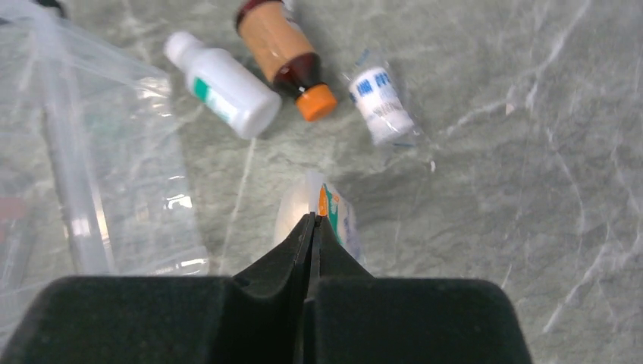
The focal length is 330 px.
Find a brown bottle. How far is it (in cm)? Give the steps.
Position in the image: (286, 57)
Edges: (264, 73), (308, 43)
Span in the image = sqrt((308 - 264)^2 + (73 - 43)^2) = 53 px
Physical span: about 4.1 cm
Distance = focal length * physical span / span in the image = 330 * 4.1 / 53 = 25.5 cm
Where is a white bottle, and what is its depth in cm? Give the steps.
Position in the image: (230, 90)
Edges: (170, 35), (268, 124)
Span in the image = sqrt((268 - 170)^2 + (124 - 35)^2) = 132 px
Physical span: about 10.6 cm
Distance = focal length * physical span / span in the image = 330 * 10.6 / 132 = 26.5 cm
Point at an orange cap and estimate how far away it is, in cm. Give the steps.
Position in the image: (315, 102)
Edges: (301, 112), (331, 93)
Span in the image = sqrt((331 - 301)^2 + (112 - 93)^2) = 36 px
Physical span: about 2.7 cm
Distance = focal length * physical span / span in the image = 330 * 2.7 / 36 = 24.8 cm
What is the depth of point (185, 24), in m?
0.304
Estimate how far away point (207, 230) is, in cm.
30.3
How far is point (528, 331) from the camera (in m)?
0.259
